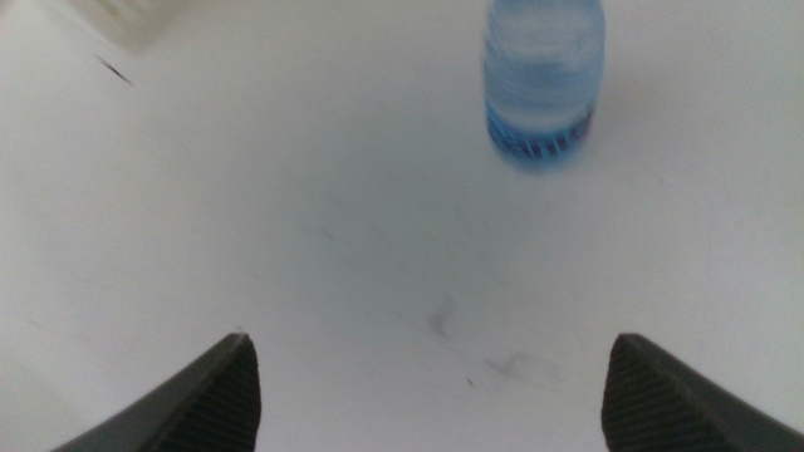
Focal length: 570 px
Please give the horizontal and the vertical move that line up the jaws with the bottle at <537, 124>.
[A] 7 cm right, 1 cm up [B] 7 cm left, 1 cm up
A
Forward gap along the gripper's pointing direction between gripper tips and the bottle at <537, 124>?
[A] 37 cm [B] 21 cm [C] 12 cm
B
